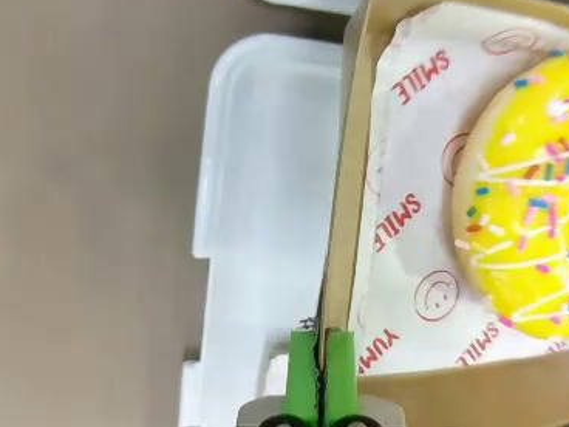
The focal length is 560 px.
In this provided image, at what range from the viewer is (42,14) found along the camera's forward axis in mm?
403

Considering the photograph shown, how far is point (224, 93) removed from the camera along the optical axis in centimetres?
41.7

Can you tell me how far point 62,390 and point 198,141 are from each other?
27.0 cm

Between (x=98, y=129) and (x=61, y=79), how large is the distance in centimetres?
5.1

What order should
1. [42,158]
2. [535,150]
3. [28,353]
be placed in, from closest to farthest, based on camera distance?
[535,150] → [42,158] → [28,353]

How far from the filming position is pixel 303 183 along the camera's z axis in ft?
1.511

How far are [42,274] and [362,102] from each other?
0.392m

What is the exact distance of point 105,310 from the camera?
47.4 cm

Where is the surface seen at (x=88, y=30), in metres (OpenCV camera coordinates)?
(-0.156, -0.145, 0.412)

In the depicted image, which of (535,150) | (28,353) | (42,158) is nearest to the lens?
(535,150)

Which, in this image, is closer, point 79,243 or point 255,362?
point 79,243

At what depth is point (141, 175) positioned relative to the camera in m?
0.448

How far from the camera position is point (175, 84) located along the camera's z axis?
433mm

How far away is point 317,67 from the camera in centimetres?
42.7

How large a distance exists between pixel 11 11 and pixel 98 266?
0.227 m

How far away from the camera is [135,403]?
1.646 feet

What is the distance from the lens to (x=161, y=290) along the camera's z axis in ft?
1.561

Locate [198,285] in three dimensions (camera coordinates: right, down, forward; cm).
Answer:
(-7.4, 6.2, 47.9)

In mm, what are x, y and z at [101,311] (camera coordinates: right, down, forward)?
(-162, 86, 474)

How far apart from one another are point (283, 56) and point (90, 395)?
35.3 centimetres

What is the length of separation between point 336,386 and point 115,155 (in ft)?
1.182

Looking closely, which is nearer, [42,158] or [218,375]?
[42,158]

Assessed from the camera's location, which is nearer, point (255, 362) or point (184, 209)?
point (184, 209)
